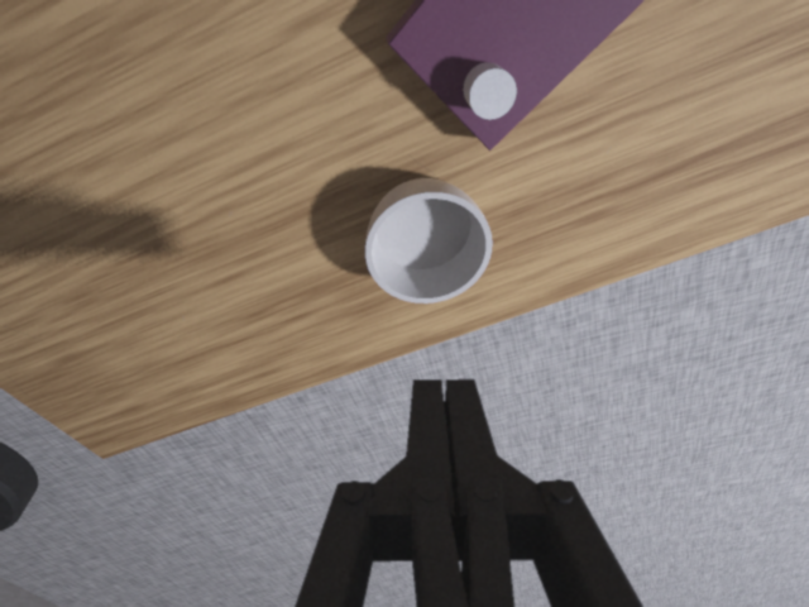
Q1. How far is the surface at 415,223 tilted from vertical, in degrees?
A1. 90 degrees

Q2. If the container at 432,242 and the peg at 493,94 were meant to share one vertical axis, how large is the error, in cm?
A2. 6.1 cm

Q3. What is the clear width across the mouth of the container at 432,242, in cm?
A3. 4.5 cm

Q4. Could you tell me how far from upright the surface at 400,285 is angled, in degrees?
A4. 4 degrees

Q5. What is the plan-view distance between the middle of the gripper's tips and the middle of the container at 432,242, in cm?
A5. 0.8 cm

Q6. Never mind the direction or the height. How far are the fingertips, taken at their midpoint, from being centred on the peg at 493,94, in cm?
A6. 6.8 cm

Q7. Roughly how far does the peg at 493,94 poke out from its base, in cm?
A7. 1.1 cm

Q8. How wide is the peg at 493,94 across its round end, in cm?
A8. 1.4 cm

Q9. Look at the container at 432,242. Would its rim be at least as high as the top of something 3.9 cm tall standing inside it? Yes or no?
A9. no

